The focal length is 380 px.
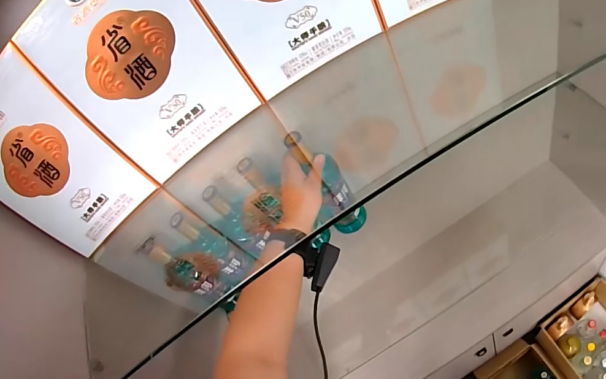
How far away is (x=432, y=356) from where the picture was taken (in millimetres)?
934

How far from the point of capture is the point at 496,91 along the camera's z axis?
592 millimetres

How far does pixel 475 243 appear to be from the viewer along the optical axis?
104.9 centimetres

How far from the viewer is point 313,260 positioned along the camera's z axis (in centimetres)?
54.2

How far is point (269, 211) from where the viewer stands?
584 mm

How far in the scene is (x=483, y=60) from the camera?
531 millimetres

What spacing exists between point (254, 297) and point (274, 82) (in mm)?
257

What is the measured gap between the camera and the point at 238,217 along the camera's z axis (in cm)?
66.2

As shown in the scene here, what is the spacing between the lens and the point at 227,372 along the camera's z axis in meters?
0.363

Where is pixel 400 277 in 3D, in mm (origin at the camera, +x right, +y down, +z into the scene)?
(257, 235, 966)

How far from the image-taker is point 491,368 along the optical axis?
1.171 m

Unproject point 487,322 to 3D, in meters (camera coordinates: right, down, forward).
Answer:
(0.503, 0.371, 0.910)

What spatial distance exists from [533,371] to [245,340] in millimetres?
1265

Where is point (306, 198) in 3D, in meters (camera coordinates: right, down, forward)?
(0.006, 0.013, 0.594)

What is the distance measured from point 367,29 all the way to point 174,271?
519 millimetres

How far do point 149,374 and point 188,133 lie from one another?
1.101ft
